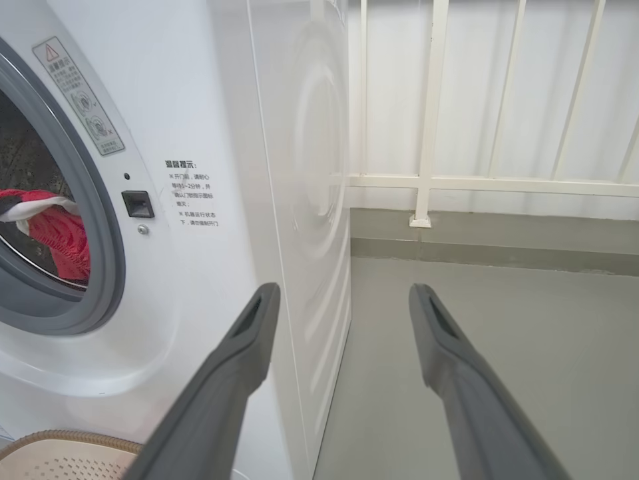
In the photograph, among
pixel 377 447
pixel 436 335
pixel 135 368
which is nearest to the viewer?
pixel 436 335

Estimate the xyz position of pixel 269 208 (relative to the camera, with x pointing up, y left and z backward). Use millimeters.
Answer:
(26, 41, -274)

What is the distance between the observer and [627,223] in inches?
44.16

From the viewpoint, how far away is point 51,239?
1.248 ft

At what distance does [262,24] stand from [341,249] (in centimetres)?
44.1

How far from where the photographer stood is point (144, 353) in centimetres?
35.4

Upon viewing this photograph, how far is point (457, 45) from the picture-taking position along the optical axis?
1.063 m

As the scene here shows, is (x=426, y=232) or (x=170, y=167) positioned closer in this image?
(x=170, y=167)

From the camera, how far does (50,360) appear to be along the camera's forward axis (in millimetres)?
410

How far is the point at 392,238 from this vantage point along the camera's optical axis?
1127mm

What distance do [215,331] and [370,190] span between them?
43.08 inches

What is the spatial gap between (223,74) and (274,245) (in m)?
0.134

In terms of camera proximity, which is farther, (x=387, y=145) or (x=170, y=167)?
(x=387, y=145)

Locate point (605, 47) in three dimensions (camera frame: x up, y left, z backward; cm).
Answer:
(56.8, -84.0, -93.4)

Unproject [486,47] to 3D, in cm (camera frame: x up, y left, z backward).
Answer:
(60.6, -52.8, -104.3)

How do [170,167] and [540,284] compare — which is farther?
[540,284]

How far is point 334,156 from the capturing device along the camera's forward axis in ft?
1.681

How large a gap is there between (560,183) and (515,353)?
2.171ft

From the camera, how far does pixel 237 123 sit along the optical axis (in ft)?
0.716

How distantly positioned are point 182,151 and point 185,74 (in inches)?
1.78

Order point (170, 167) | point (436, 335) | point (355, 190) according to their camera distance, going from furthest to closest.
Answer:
point (355, 190), point (170, 167), point (436, 335)

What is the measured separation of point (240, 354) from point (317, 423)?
49.0cm

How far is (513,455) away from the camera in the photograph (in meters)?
0.055
